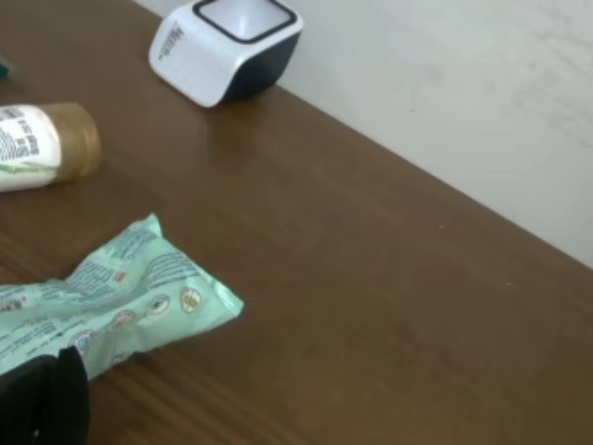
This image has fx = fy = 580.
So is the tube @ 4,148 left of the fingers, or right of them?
Left
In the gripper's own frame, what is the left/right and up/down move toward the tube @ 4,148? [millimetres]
Left: 188 mm and down: 39 mm
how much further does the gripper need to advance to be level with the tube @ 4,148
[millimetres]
210 mm
